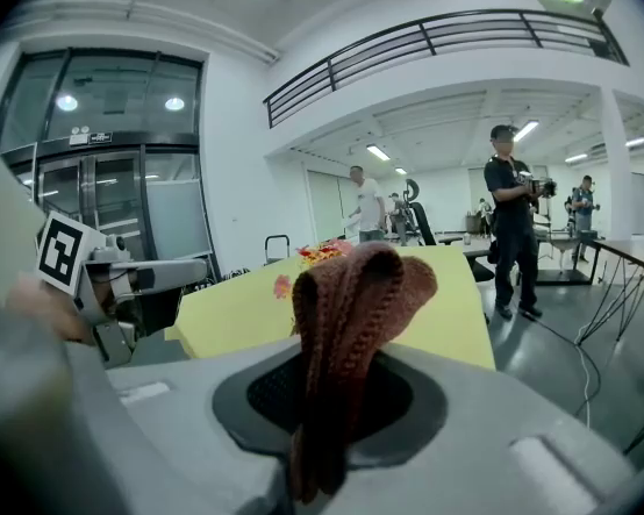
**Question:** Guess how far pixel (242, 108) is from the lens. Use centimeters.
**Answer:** About 256.8 cm from the camera.

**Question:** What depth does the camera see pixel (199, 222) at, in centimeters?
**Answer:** Roughly 265.7 cm.

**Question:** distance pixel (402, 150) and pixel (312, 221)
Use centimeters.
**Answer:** Around 316.3 cm, point to point.

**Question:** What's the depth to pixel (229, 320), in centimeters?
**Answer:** 48.2 cm, roughly.

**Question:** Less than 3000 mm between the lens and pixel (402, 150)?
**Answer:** nope

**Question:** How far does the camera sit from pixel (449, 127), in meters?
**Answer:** It's 2.524 m away.

